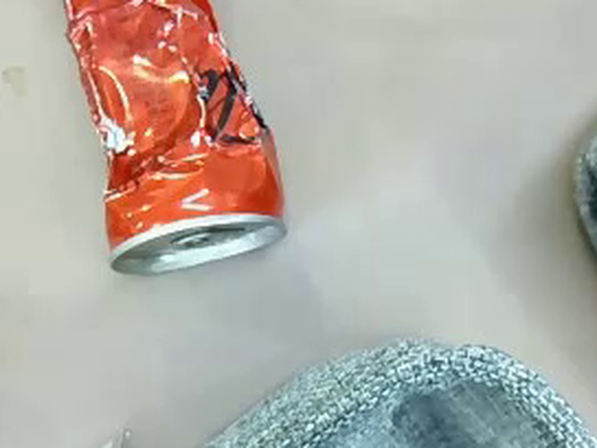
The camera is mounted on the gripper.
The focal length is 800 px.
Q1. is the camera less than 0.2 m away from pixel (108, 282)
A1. No.

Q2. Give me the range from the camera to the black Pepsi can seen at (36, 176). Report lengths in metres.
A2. No black Pepsi can in this image.

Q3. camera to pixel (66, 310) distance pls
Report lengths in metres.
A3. 0.249

